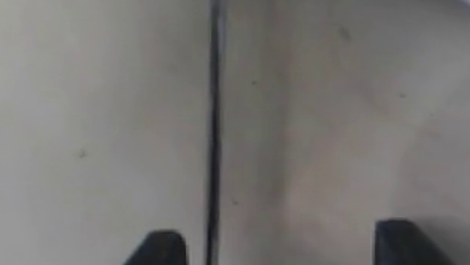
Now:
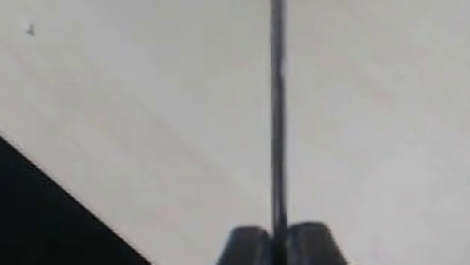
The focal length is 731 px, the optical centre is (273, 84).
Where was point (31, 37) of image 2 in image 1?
out of view
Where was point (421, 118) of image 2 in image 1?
out of view
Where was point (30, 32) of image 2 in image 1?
out of view
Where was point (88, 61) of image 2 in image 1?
out of view
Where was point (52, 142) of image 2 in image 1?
out of view
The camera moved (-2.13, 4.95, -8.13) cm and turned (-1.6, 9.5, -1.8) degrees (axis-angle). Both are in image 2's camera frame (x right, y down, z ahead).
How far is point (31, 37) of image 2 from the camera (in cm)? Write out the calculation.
Same point in image 1: out of view, so can't triangulate
Depth by eye ≈ 23.6 cm
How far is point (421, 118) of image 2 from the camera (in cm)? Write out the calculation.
Same point in image 1: out of view, so can't triangulate
Depth by eye ≈ 21.6 cm
